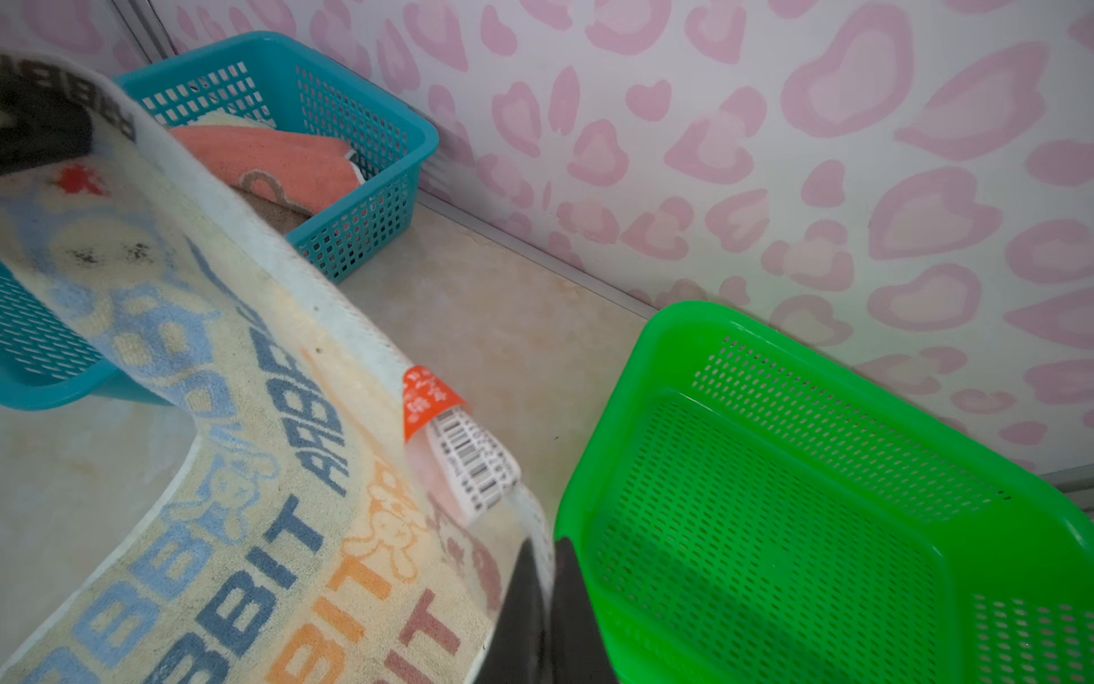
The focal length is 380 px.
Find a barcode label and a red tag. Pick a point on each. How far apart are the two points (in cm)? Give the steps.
Barcode label: pixel (480, 468), depth ≈ 8.8 cm
Red tag: pixel (431, 397), depth ≈ 9.4 cm
Gap in the image plane ≈ 2.0 cm
Depth gap = 9.4 − 8.8 = 0.6 cm
Distance = √(gap in the image plane² + depth gap²) = √(2.0² + 0.6²) = 2.1 cm
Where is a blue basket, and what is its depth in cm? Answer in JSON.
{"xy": [260, 77], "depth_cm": 43.0}
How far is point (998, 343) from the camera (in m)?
0.329
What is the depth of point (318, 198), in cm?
35.7
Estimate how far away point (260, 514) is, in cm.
28.7
